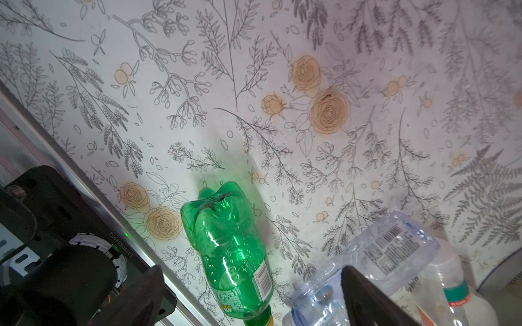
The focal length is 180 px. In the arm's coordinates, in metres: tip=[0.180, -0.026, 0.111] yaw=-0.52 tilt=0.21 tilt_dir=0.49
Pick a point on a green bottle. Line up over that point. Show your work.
Green bottle: at (218, 216)
Going straight down, the gripper lands at: (244, 194)
Gap right in the image ≈ -0.022 m
Gap up in the image ≈ 0.001 m
Image right, in the arm's axes = (cos(yaw), sin(yaw)) = (cos(-0.52), sin(-0.52)) = (0.868, -0.497)
Image up, in the arm's axes = (-sin(yaw), cos(yaw)) = (0.497, 0.868)
Move = gap right × image right + gap up × image up = -0.022 × (0.868, -0.497) + 0.001 × (0.497, 0.868) = (-0.019, 0.012) m
Goal = tip + move = (0.180, -0.026) + (-0.019, 0.012) = (0.161, -0.014) m
Distance to move = √((-0.019)² + 0.012²) = 0.022 m
Lined up before the move (within 0.02 m)? 0.022 ≥ 0.02, so no
